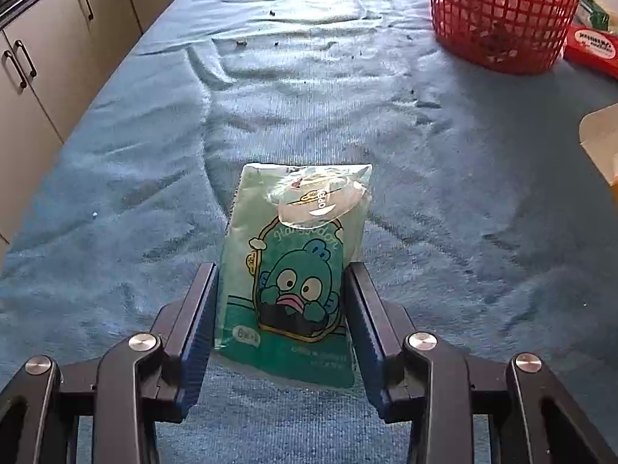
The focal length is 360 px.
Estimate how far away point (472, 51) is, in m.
0.293
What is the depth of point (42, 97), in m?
0.895
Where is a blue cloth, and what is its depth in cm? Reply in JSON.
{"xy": [493, 231], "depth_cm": 18.1}
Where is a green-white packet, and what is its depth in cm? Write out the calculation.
Location: (296, 223)
Endpoints: (221, 265), (341, 275)
Size in pixels = sqrt((341 - 221)**2 + (275 - 265)**2) = 120 px
Actual size ~ 3.9 cm
Distance = focal length * actual size / size in pixels = 360 * 3.9 / 120 = 11.7 cm
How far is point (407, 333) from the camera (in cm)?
8.0
